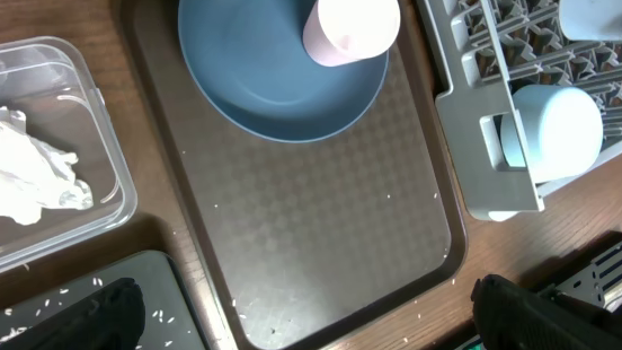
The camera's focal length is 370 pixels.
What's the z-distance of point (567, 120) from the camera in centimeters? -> 39.4 cm.
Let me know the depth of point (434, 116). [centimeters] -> 44.1 cm.
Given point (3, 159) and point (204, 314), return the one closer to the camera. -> Point (3, 159).
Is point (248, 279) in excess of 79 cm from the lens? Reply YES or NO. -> NO.
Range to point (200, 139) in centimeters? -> 35.5 cm.
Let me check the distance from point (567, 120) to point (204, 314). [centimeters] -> 43.0 cm.
